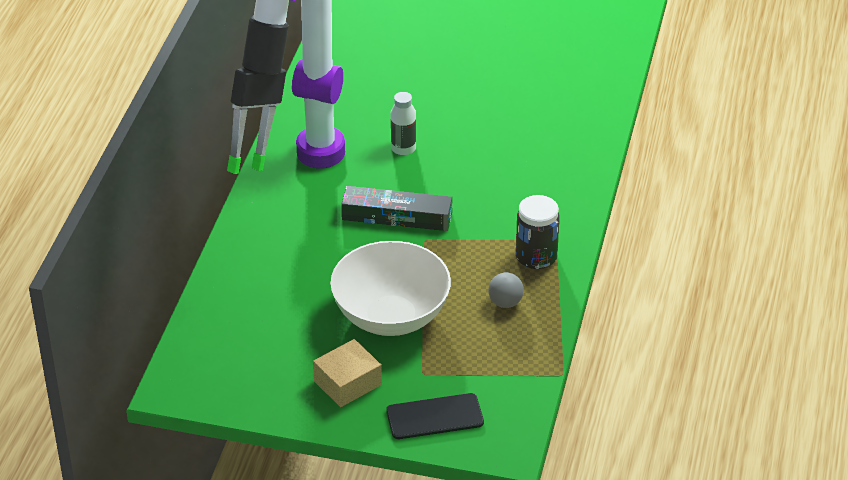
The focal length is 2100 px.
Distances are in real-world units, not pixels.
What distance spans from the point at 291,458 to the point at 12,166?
3.740ft

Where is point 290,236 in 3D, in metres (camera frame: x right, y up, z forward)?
(-0.223, 0.006, 3.511)

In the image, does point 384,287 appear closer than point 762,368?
Yes

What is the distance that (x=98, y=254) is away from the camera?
329.2 centimetres

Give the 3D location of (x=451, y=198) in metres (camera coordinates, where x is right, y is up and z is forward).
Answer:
(0.046, 0.070, 3.525)

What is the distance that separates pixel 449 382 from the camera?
326.1 cm

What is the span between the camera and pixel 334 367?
3.222 m

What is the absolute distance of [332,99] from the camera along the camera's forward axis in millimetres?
3544

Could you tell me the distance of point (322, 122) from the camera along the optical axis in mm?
3590

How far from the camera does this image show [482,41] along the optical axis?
12.824 feet

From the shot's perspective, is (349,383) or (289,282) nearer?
(349,383)

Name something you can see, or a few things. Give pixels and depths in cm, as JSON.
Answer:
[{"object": "box", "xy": [396, 208], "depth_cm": 350.6}]

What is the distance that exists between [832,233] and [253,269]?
5.696 feet

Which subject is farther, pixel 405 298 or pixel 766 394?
pixel 766 394

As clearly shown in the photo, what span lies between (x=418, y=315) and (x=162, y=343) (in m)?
0.409

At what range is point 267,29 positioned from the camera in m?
3.198

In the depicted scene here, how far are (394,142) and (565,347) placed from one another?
55.3 centimetres

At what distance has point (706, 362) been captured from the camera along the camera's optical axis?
4.411 meters
